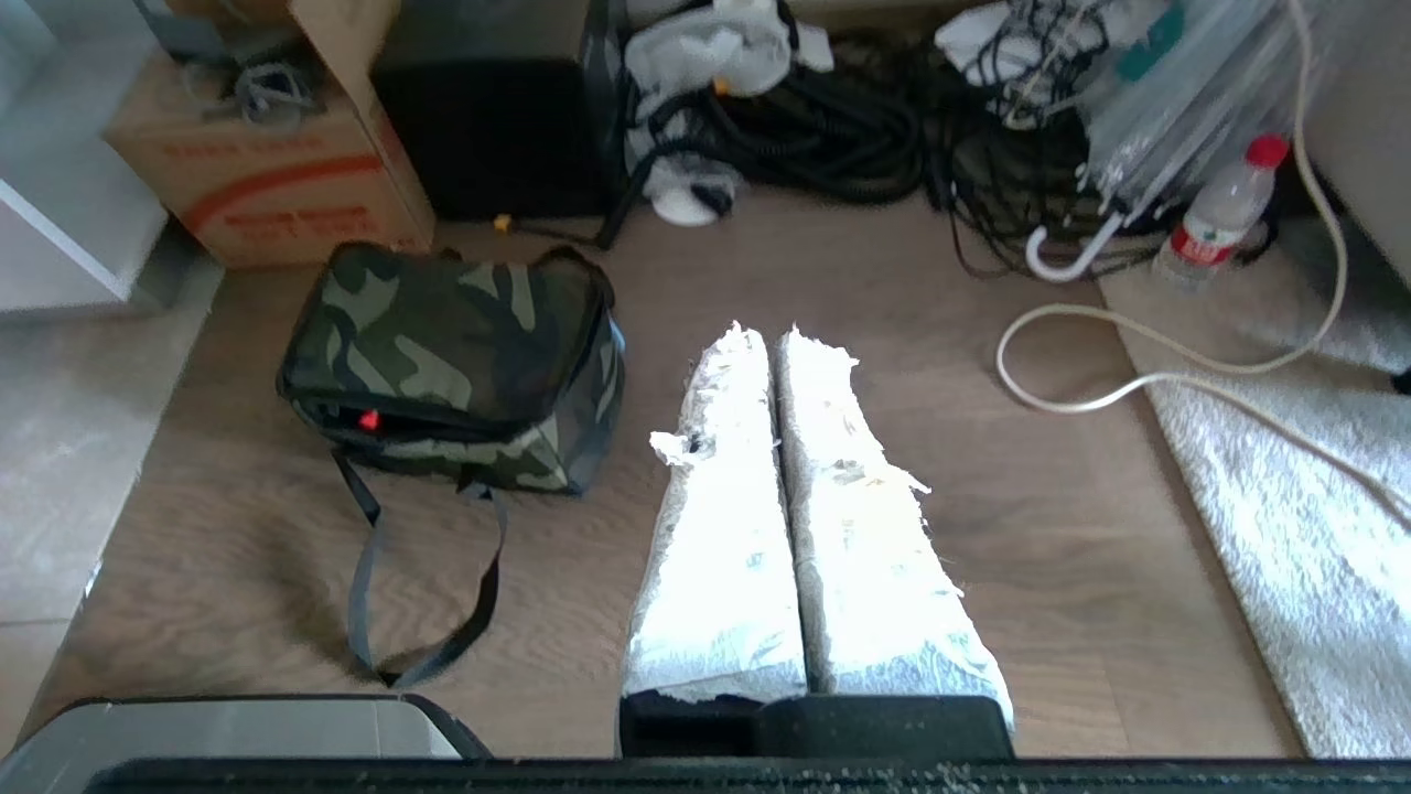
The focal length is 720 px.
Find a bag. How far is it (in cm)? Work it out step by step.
Location: (453, 373)
Opposite edges: (444, 668), (453, 258)
Span in the image = sqrt((453 - 444)^2 + (668 - 258)^2) = 410 px
Physical span: about 41.5 cm
Depth = focal length * physical span / span in the image = 720 * 41.5 / 410 = 72.9 cm
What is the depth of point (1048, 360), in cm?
84.6
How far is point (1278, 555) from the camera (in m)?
0.708
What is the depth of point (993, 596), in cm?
70.8
